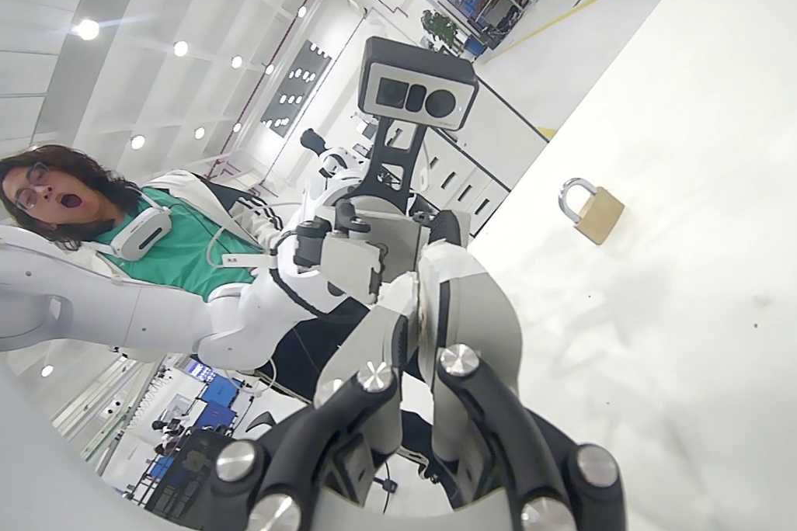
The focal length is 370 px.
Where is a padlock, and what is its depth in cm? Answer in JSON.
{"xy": [599, 216], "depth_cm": 34.6}
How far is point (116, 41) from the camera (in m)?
3.578
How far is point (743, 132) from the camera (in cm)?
27.3
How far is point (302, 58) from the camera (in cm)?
594.9
